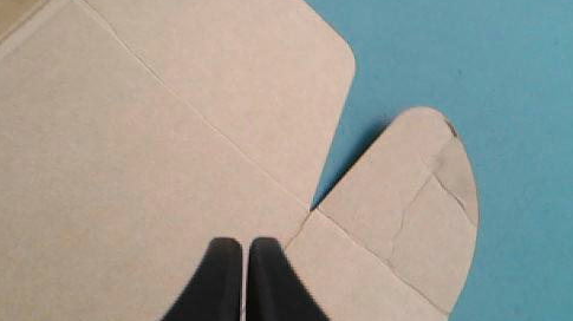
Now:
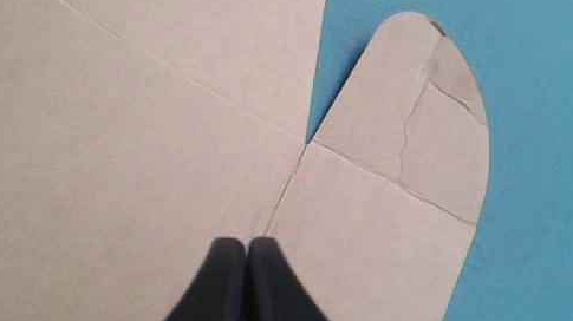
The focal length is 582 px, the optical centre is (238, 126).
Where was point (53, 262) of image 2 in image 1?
[56, 287]
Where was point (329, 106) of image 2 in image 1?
[337, 180]
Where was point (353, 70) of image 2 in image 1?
[367, 150]
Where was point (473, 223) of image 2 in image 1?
[446, 312]
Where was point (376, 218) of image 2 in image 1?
[362, 296]
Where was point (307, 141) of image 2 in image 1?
[312, 208]
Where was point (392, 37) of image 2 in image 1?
[407, 125]
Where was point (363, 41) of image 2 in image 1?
[379, 124]
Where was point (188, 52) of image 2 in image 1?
[218, 104]
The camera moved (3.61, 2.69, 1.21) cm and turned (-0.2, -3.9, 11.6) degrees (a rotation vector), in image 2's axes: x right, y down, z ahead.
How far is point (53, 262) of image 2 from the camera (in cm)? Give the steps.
In image 1: (56, 287)
Lens distortion: small
Without the rotation = (56, 287) rotated by (0.2, 3.9, -11.6) degrees = (133, 311)
Parallax in x = 133 - 53 = 80 px
Pixels from centre = 133 - 238 = -105 px
Depth = (focal length * move right - pixels from centre * move ahead) / parallax = (582 * 3.61 - (-105) * 1.21) / 80 = (2101.02 - (-127.05)) / 80 = 2228.07 / 80 = 27.9 cm
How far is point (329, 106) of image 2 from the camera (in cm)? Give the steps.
In image 1: (337, 180)
Lens distortion: small
Without the rotation = (337, 180) rotated by (0.2, 3.9, -11.6) degrees = (387, 153)
Parallax in x = 387 - 329 = 58 px
Pixels from centre = 387 - 238 = 149 px
Depth = (focal length * move right - pixels from centre * move ahead) / parallax = (582 * 3.61 - 149 * 1.21) / 58 = (2101.02 - 180.29) / 58 = 1920.73 / 58 = 33.1 cm
